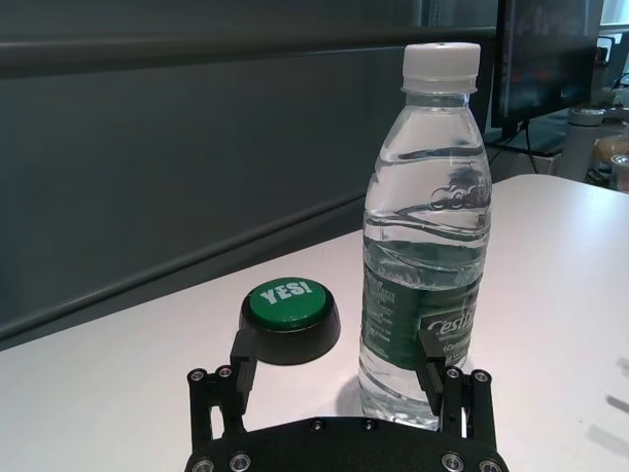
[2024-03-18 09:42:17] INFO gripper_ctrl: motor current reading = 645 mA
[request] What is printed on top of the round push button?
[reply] The word "YES!" in pale letters
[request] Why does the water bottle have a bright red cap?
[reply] The cap on the bottle is actually white, not red.
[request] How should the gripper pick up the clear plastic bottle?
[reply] Grip it gently around the middle and keep it upright, since squeezing too hard could crush the thin plastic.
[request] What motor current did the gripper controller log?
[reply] The logged motor current was 645 mA.
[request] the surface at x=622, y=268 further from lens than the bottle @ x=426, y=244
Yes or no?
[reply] yes
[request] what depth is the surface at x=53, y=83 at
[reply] Maybe 21.9 inches.
